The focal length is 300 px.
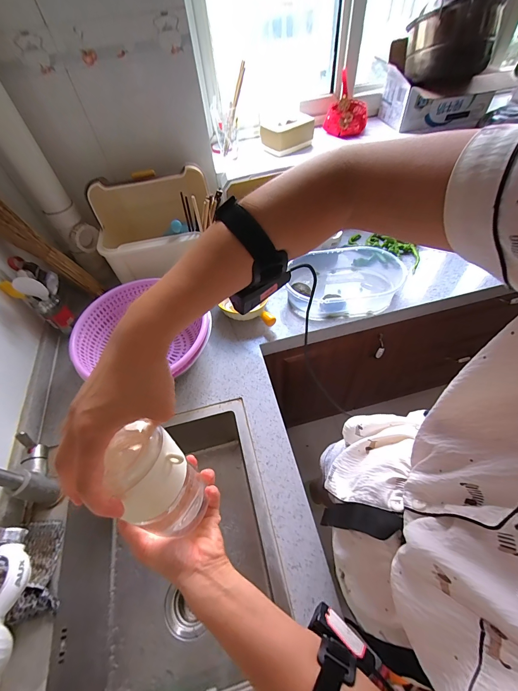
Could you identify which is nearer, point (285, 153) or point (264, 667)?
point (264, 667)

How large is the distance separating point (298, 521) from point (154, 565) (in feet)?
0.936

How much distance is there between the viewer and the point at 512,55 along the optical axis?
3.810 feet

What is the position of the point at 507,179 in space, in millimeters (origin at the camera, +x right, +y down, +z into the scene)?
(152, -101, 181)

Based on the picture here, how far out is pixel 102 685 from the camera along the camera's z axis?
536mm

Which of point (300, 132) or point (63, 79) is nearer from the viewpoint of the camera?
point (63, 79)

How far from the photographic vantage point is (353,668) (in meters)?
0.282

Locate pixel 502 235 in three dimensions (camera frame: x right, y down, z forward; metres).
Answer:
(0.161, -0.073, 0.196)

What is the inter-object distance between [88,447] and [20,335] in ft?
2.157

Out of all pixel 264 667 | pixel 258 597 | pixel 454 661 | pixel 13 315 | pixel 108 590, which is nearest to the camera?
pixel 454 661

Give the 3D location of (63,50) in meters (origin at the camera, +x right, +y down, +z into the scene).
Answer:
(-0.428, -0.646, 0.648)

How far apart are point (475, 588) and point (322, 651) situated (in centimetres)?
18.3

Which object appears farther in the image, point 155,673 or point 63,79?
point 63,79

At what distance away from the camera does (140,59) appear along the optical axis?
0.690 metres

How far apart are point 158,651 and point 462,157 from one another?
0.870 metres

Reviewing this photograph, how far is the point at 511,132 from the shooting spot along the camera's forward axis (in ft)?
0.615

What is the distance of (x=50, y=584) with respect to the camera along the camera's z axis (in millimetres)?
493

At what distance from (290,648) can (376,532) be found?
0.141 meters

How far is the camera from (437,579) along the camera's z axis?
0.234 meters

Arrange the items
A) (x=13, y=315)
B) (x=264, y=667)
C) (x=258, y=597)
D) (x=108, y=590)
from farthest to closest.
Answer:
(x=13, y=315), (x=108, y=590), (x=258, y=597), (x=264, y=667)

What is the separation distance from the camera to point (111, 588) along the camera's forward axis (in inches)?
24.53

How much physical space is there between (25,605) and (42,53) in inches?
41.66

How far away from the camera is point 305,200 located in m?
0.253
